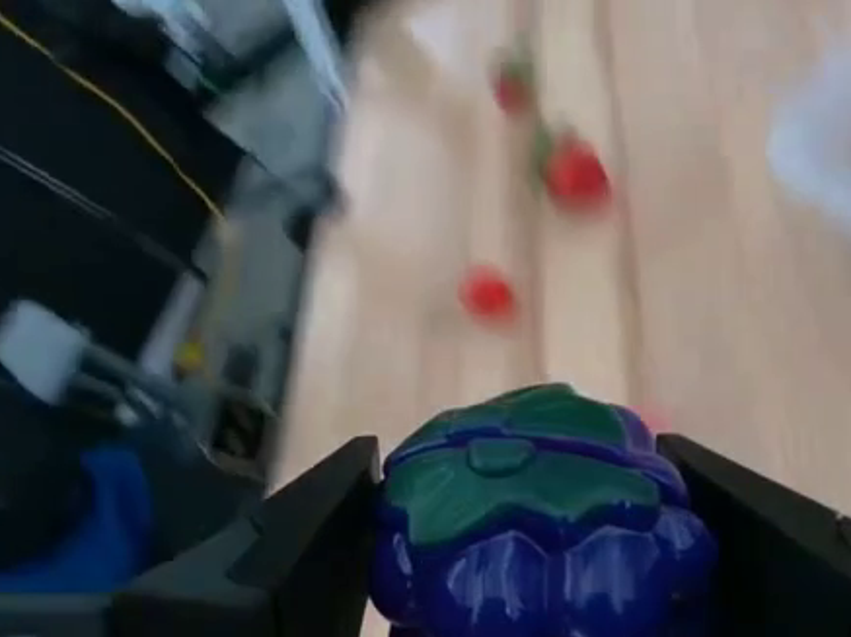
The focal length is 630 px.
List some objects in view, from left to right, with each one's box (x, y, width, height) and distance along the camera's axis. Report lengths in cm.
- red toy strawberry: [460, 265, 56, 58], 32.0 cm
- red toy strawberry: [493, 47, 41, 68], 38.8 cm
- red toy strawberry: [537, 132, 74, 80], 31.4 cm

